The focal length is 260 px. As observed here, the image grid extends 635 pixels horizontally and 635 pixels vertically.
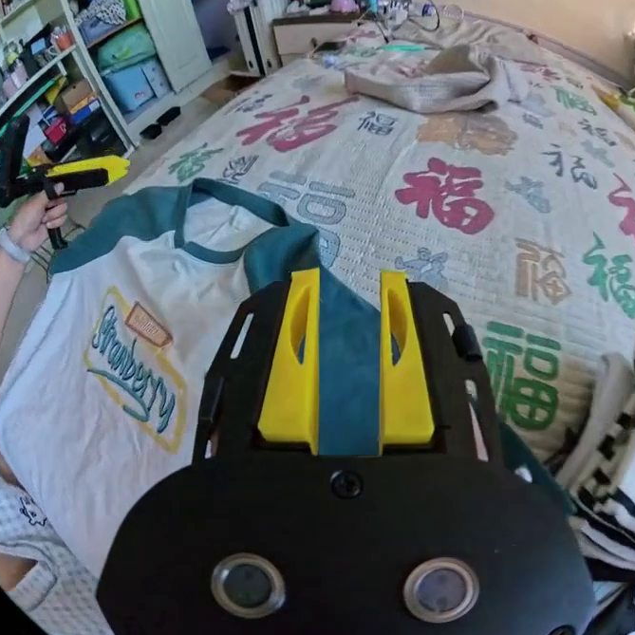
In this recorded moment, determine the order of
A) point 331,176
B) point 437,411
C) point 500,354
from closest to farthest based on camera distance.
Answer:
point 437,411
point 500,354
point 331,176

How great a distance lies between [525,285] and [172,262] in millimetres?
352

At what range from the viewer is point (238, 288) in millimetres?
237

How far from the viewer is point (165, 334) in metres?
0.23

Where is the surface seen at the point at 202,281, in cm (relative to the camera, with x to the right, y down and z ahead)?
(-11.1, -3.2, 24.5)

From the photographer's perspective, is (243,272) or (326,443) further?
(243,272)

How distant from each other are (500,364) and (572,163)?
1.157ft

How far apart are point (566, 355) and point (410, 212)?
0.20 metres

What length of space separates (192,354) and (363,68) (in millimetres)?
632

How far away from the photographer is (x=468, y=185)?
0.25 metres

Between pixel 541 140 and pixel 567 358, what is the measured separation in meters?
0.35

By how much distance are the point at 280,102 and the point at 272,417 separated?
21.32 inches

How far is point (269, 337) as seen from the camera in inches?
3.43

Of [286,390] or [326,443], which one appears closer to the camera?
[286,390]

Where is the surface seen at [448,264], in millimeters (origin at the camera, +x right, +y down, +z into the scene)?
(118, -46, 217)

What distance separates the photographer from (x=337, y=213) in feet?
0.85

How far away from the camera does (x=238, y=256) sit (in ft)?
0.81

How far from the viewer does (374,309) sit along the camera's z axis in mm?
212

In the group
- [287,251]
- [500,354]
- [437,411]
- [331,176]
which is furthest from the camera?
[331,176]

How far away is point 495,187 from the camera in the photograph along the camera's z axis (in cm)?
23.7

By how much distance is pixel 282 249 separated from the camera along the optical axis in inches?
8.91

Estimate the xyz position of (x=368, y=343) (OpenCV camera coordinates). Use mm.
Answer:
(38, 20, 200)
